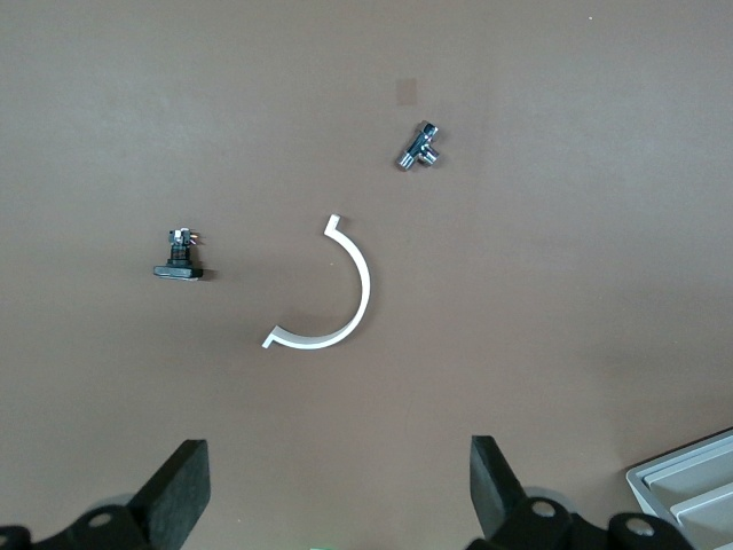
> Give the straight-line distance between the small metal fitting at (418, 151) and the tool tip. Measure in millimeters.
Around 419 millimeters
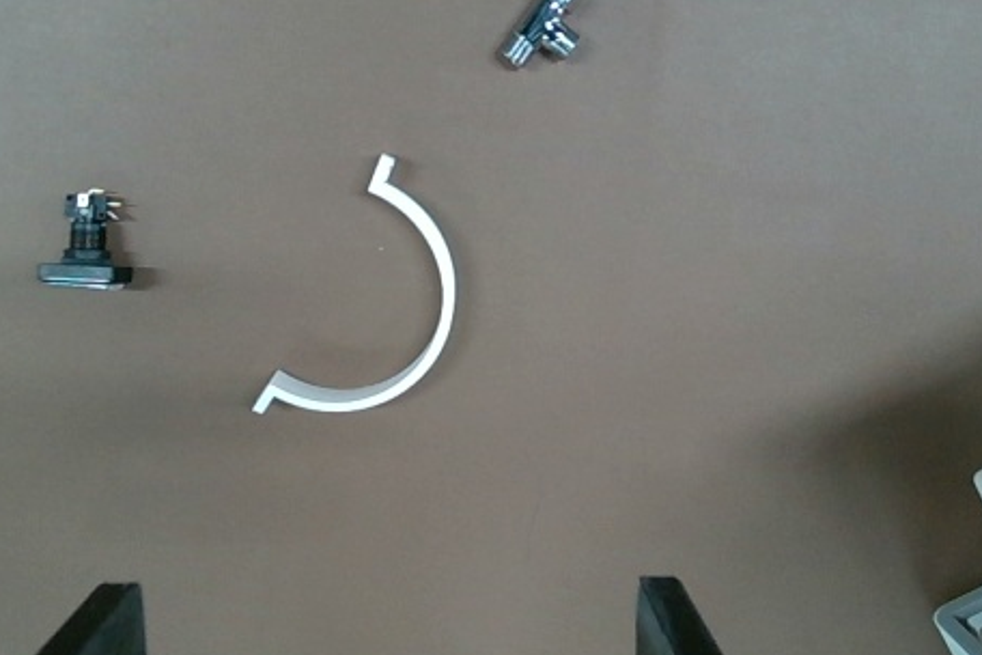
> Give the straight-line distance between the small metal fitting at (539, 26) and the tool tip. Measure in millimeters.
Around 428 millimeters
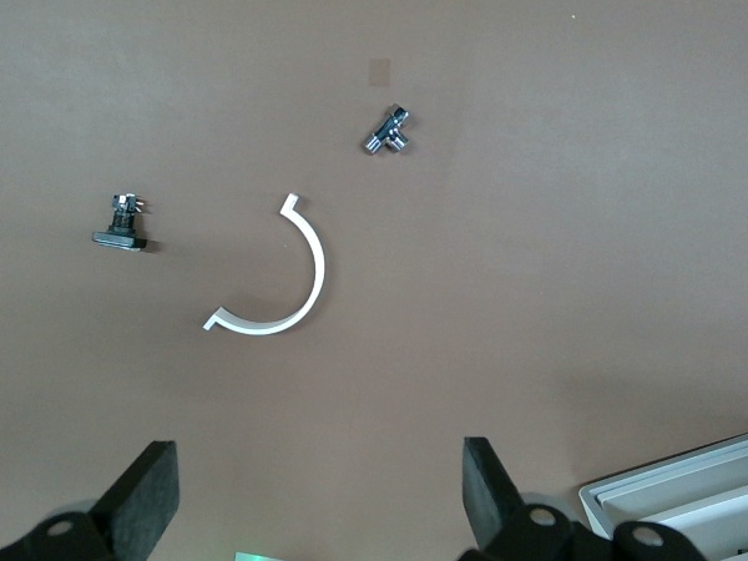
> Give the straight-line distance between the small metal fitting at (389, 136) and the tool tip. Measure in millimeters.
Around 430 millimeters
